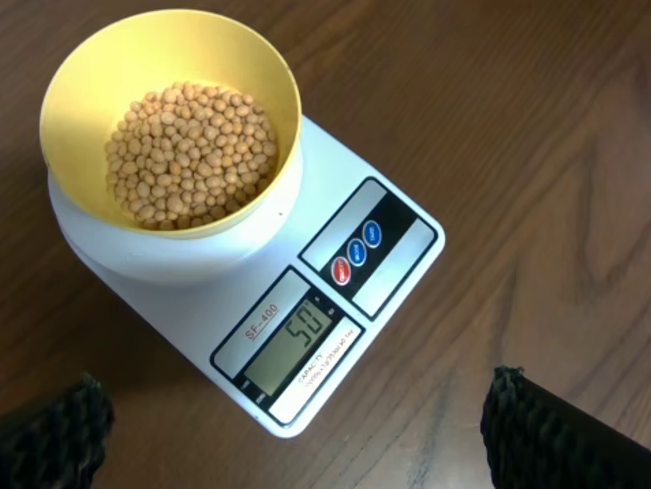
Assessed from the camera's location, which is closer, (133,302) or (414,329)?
(133,302)

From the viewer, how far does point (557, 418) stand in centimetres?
8.0

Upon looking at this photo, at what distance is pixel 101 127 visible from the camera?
0.230m

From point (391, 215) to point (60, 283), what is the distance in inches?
7.87

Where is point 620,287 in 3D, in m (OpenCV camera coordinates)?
(0.184, 0.027, 0.286)

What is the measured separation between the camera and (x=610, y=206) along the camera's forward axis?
30.3 cm

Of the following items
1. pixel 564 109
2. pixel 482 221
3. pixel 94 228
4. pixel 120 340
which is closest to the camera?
pixel 94 228

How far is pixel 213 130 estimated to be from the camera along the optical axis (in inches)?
9.16

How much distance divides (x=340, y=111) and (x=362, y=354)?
0.163 metres

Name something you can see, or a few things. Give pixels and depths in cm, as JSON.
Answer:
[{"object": "white scale", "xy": [345, 170], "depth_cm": 26.8}, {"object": "pale yellow bowl", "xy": [86, 88], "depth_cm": 21.5}]

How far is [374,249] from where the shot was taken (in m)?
0.258

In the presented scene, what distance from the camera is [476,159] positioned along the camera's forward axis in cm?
30.5

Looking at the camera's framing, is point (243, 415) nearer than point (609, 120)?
Yes

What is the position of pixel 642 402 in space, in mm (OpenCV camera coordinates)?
(183, 92, 265)

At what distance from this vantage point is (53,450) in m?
0.081

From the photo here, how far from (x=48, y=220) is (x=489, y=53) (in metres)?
0.326

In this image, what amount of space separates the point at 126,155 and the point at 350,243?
13.1 centimetres

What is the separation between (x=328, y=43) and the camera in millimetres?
324
